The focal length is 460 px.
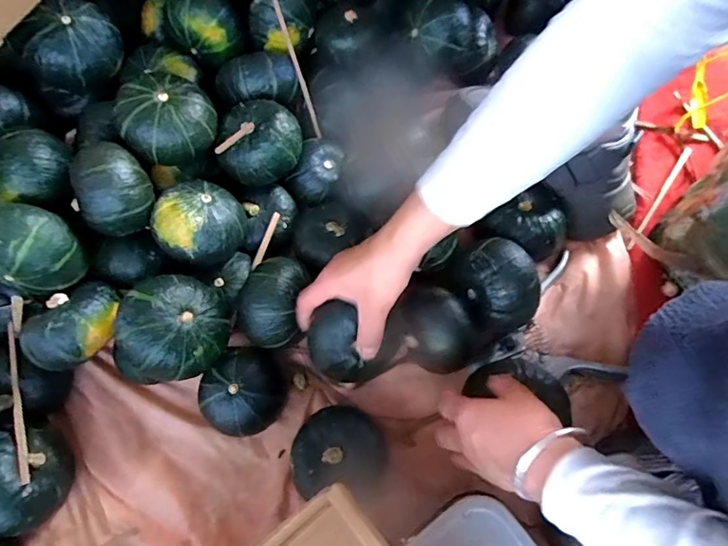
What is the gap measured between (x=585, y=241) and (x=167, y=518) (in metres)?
0.541

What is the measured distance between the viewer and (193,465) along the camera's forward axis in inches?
18.45

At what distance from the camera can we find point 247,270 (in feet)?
1.658

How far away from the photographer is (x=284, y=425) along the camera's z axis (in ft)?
1.571

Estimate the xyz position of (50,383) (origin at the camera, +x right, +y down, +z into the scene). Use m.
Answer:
(-0.323, 0.114, 0.470)

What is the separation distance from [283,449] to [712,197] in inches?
18.94

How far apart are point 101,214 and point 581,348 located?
1.682 ft

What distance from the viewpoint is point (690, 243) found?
1.503ft

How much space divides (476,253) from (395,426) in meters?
0.200

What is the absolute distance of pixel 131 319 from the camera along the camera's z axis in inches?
15.96

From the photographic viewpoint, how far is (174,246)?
1.480ft

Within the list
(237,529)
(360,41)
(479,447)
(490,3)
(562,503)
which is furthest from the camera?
(490,3)

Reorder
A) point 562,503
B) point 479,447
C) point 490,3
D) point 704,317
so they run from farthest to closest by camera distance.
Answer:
1. point 490,3
2. point 479,447
3. point 562,503
4. point 704,317

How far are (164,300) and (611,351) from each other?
0.459 metres

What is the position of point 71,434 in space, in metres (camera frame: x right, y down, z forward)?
(-0.313, 0.172, 0.488)

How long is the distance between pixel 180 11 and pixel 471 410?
0.511 meters

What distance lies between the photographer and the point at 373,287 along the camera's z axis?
39.9cm

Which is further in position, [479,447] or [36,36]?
[36,36]

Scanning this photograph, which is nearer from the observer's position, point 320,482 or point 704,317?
point 704,317

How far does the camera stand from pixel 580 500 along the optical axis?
284 millimetres

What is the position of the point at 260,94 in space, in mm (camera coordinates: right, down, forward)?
(-119, -204, 523)

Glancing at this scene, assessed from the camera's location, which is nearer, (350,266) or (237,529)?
(350,266)

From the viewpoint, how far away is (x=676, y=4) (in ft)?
0.786
